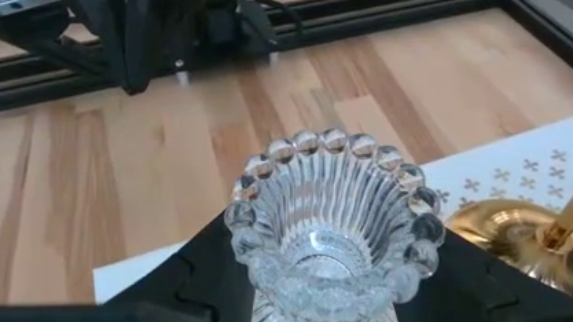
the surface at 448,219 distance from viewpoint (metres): 0.19
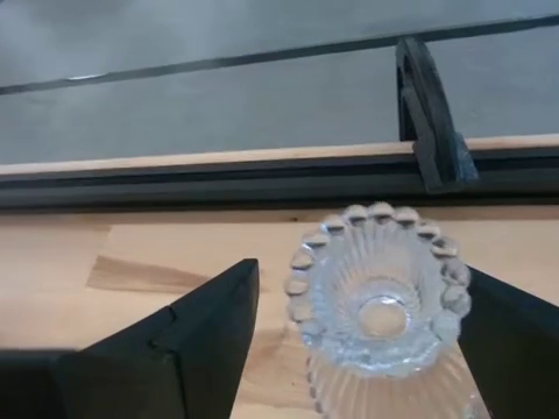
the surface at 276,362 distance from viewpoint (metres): 0.16
